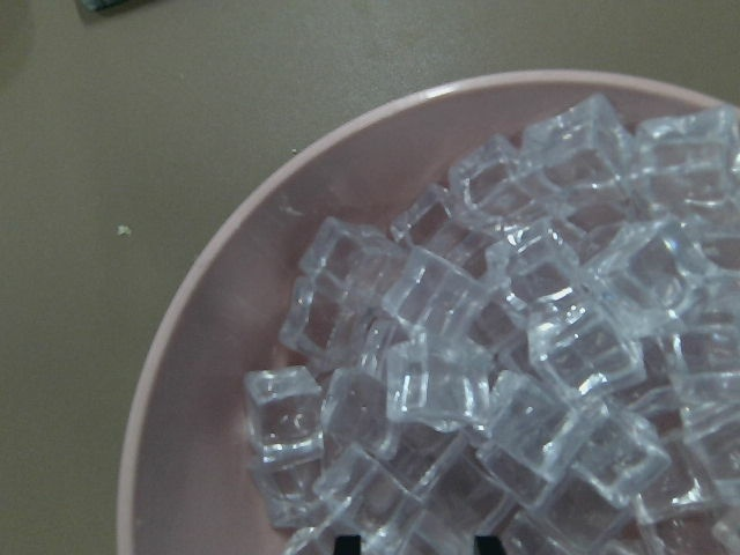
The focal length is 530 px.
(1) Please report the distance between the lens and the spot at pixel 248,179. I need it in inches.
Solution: approximately 9.6 inches
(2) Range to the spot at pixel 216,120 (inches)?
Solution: approximately 9.9 inches
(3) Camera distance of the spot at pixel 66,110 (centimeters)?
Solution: approximately 25.6 centimeters
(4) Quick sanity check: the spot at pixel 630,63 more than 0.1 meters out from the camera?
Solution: yes
